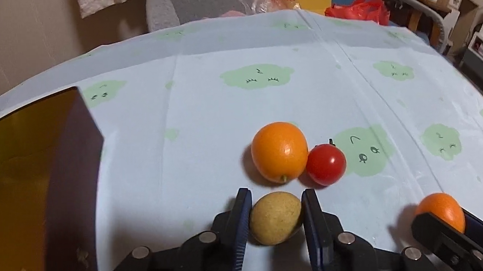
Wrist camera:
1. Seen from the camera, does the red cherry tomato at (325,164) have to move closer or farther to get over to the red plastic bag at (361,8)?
farther
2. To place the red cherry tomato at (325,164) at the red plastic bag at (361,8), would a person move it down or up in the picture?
up
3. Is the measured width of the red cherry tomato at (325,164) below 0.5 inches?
no
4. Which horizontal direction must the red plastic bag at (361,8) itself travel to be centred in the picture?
left
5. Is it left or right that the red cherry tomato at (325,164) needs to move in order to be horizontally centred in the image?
left
